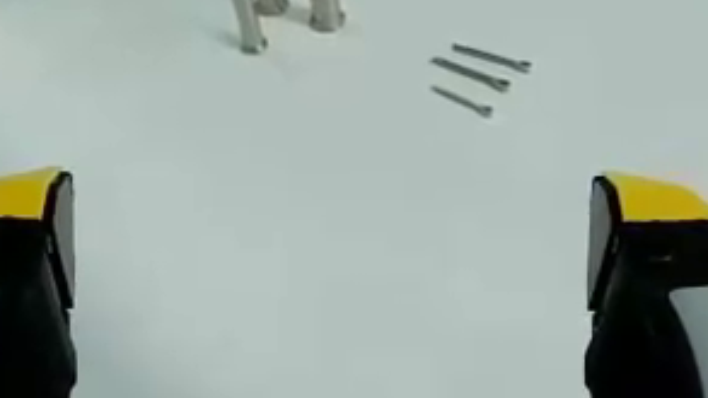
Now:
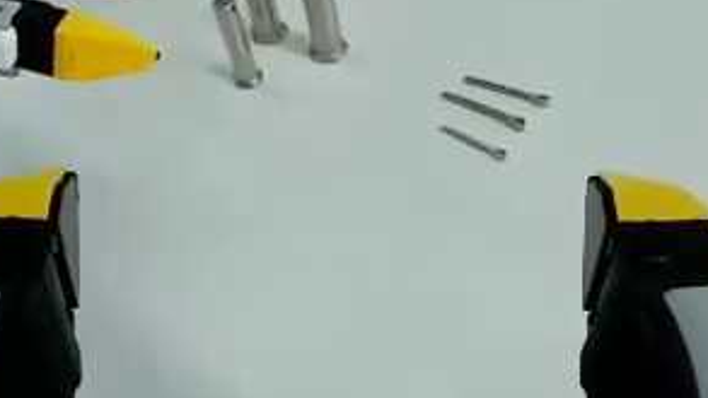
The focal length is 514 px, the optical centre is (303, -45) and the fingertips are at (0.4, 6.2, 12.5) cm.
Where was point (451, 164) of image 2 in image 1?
[442, 125]
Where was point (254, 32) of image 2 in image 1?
[259, 4]
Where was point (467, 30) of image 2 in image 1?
[454, 5]
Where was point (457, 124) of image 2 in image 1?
[447, 84]
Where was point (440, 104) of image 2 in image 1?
[431, 68]
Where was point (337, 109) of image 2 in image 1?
[336, 75]
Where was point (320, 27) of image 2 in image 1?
out of view
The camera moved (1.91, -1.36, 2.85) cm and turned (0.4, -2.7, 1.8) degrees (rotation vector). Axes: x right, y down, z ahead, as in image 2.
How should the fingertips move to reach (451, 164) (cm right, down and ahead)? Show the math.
Same point in image 1: (442, 125)
Lens distortion: too large to triangulate
Depth: about 23.3 cm
Right of the camera: about 7.3 cm
Down from the camera: about 10.4 cm
Offset = (right, down, depth) - fingertips = (7.3, 10.4, 23.3) - (0.4, 6.2, 12.5) = (6.9, 4.2, 10.8) cm
Is that point where the fingertips would close? no
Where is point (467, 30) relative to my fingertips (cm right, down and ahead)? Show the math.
Same point in image 1: (454, 5)
Lens distortion: small
Without the rotation = (454, 5) rotated by (-0.4, 2.7, -1.8) degrees = (482, 4)
Shift in y = 4 - 30 = -26 px
Pixels from centre = 4 - (-45) = 49 px
Depth = (focal length * move down - pixels from centre * move ahead) / shift = (514 * (-1.36) - 49 * 2.85) / (-26) = (-699.04 - 139.65) / (-26) = -838.69 / (-26) = 32.3 cm
Right of the camera: about 10.7 cm
Down from the camera: about 4.9 cm
Offset = (right, down, depth) - fingertips = (10.7, 4.9, 32.3) - (0.4, 6.2, 12.5) = (10.3, -1.3, 19.8) cm
Is that point where the fingertips would close? no
